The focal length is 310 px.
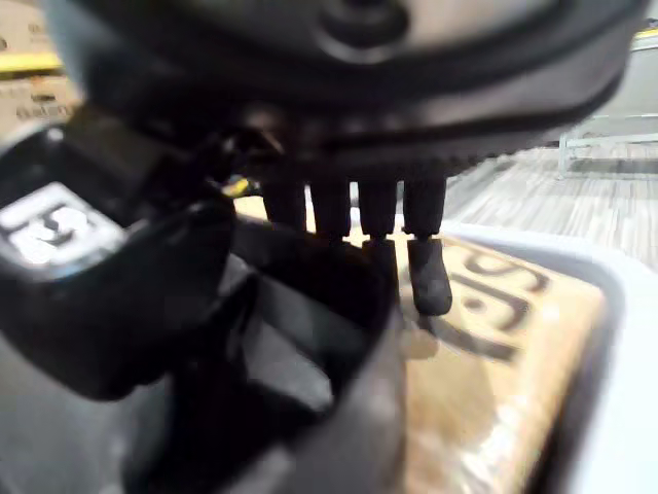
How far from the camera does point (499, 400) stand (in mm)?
86

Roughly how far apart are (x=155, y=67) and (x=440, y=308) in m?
0.105

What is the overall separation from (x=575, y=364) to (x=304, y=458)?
0.324 ft

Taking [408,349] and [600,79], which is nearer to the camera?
[600,79]

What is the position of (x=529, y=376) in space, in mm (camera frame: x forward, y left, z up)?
(92, -57, -37)

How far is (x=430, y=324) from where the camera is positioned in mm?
111

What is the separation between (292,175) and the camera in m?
0.070

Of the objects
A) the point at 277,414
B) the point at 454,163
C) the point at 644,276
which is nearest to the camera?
the point at 454,163

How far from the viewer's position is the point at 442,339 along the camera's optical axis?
0.105m

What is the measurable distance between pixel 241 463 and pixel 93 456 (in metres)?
0.045

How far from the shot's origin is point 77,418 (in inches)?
3.83

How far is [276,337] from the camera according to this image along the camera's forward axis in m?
0.111

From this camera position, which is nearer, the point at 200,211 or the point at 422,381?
the point at 200,211

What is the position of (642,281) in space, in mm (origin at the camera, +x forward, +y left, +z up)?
(145, -144, -13)

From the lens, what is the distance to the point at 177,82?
48 millimetres

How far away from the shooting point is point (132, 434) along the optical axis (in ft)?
0.292

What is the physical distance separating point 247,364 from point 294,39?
9.3 cm

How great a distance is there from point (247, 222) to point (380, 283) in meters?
0.055

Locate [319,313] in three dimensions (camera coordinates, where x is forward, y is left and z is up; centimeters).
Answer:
(10.3, 0.6, -2.0)

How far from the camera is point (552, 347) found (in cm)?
10.2

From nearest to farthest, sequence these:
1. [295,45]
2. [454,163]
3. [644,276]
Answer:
[295,45]
[454,163]
[644,276]

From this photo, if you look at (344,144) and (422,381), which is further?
(422,381)

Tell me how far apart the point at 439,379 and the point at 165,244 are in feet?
0.267
